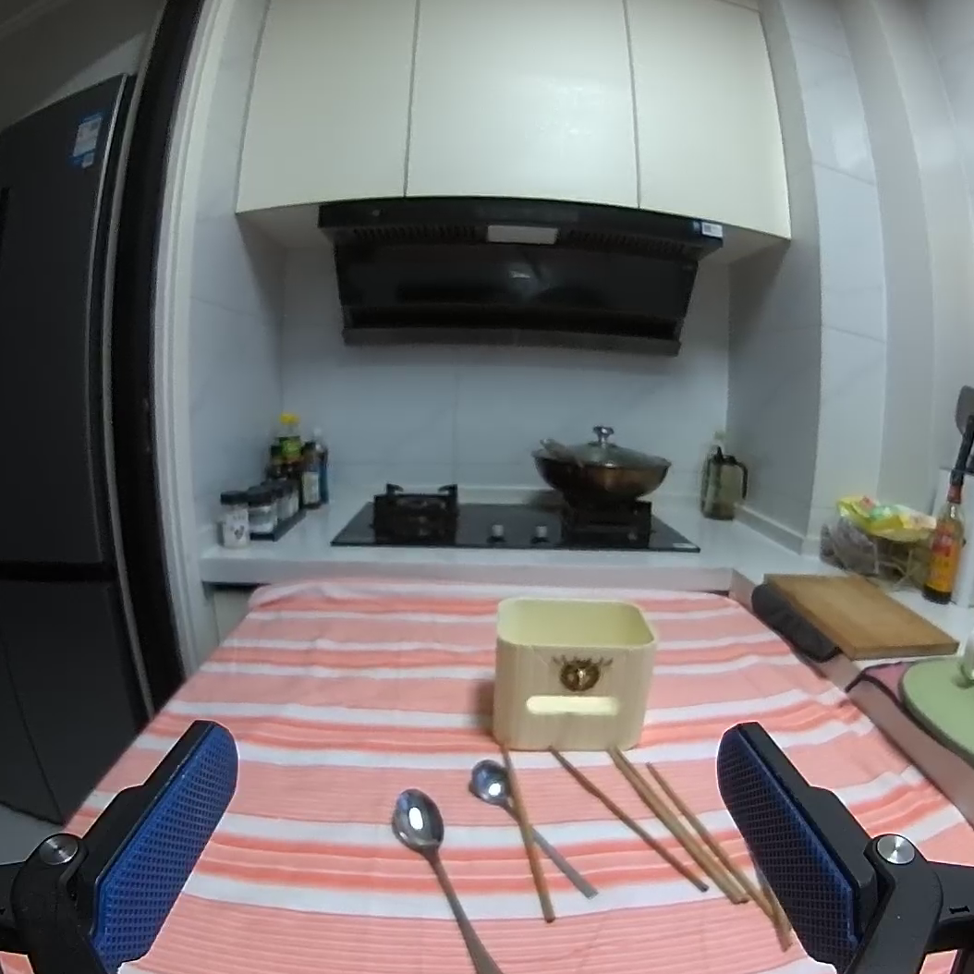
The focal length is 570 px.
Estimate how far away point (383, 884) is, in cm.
38.5
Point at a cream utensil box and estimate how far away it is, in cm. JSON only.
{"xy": [575, 663], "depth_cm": 53.4}
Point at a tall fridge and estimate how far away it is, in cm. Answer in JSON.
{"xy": [36, 291], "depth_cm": 79.1}
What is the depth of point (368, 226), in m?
1.041
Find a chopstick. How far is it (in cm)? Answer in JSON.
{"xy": [565, 762], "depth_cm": 54.2}
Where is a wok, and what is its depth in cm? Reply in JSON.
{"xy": [590, 475], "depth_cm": 115.4}
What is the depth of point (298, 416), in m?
1.487
